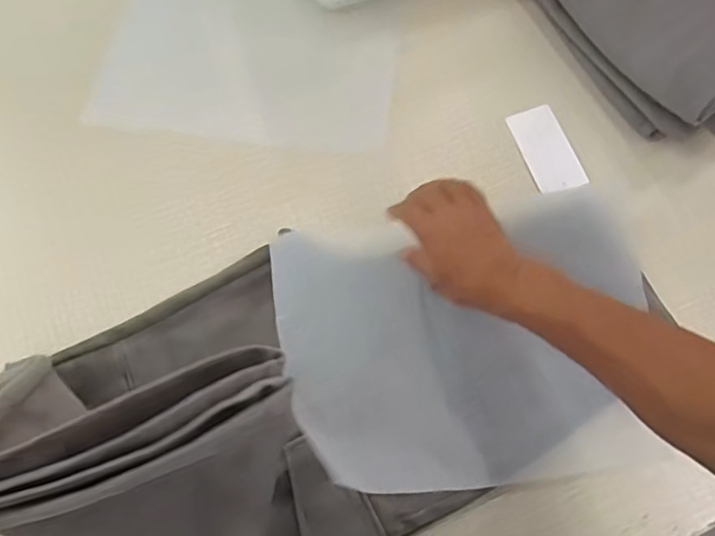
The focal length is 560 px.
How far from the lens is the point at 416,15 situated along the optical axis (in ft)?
2.238

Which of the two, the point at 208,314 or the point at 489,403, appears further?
the point at 208,314

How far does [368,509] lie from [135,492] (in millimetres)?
200

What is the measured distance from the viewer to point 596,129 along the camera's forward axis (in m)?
0.621

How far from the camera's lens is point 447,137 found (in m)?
0.647

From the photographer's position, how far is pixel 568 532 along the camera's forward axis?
503mm

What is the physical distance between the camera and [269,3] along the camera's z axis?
67.3 cm

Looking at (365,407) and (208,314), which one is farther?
(208,314)

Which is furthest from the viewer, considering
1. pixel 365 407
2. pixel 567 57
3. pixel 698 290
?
pixel 567 57

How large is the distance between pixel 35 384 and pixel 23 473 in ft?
0.635

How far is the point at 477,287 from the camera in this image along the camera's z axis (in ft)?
1.504

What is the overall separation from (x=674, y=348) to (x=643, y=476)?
0.779 ft

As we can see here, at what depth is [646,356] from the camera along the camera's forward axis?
35.7 centimetres

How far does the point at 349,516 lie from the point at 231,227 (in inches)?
12.66

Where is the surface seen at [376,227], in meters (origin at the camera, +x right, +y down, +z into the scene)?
(0.021, -0.043, 0.592)

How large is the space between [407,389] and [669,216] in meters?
0.338

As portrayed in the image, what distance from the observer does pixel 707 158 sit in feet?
1.990

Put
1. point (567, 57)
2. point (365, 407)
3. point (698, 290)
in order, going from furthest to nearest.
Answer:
point (567, 57)
point (698, 290)
point (365, 407)

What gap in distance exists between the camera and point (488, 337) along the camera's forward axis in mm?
541

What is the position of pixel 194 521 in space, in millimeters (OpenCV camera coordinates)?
(-127, 198, 450)

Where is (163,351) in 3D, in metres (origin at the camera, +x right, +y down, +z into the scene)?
(-0.195, 0.084, 0.583)

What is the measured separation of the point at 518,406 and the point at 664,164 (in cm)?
31.1

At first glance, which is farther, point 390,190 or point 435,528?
point 390,190
